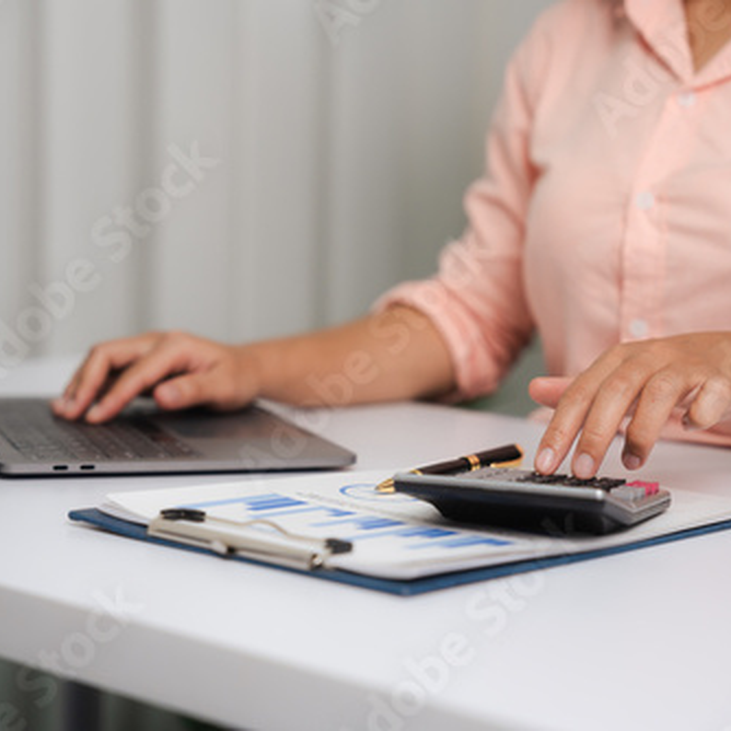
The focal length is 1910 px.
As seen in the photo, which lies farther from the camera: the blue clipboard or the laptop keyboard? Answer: the laptop keyboard
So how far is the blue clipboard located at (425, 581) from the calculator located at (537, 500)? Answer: around 7.3cm
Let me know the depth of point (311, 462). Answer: around 106.1cm
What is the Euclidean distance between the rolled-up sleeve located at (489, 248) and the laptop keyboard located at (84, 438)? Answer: around 49.2cm
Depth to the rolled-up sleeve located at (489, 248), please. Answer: around 151.4cm
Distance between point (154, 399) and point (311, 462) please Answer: around 22.4cm
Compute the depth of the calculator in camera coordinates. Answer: around 86.8cm
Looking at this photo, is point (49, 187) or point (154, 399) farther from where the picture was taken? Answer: point (49, 187)
